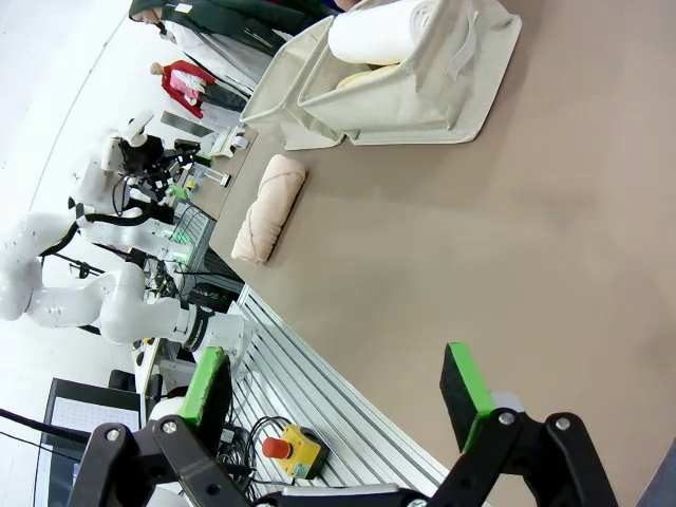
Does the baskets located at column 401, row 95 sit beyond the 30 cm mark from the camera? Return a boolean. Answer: True
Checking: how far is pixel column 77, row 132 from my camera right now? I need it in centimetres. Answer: 340.5
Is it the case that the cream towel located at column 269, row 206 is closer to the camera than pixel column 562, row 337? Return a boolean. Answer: False
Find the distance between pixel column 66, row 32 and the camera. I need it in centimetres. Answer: 294.6
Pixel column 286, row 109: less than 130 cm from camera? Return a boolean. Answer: True
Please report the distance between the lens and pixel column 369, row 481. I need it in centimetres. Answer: 53.3
